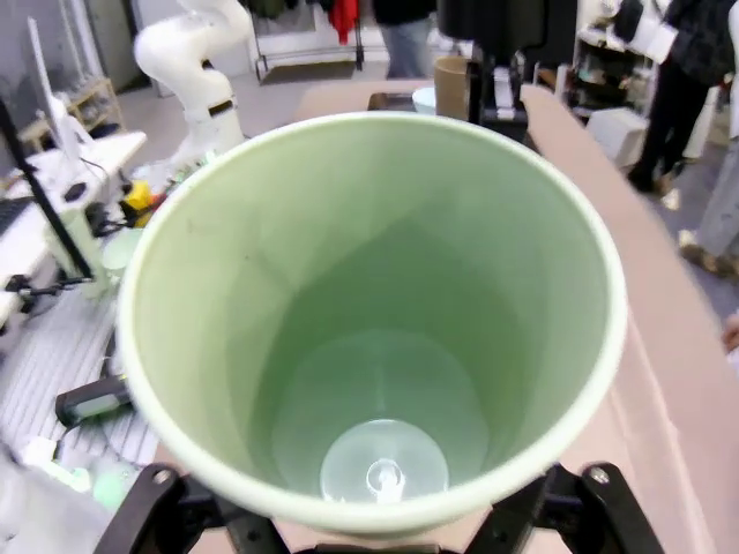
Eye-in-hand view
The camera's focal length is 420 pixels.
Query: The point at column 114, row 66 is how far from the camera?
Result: 398.2 cm
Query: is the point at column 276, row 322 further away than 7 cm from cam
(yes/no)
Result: yes
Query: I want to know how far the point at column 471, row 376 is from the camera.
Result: 15.4 cm
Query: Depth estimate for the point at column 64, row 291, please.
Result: 68.5 cm
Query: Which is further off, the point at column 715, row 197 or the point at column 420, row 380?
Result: the point at column 715, row 197
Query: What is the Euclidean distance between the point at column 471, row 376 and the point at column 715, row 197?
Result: 206.4 cm
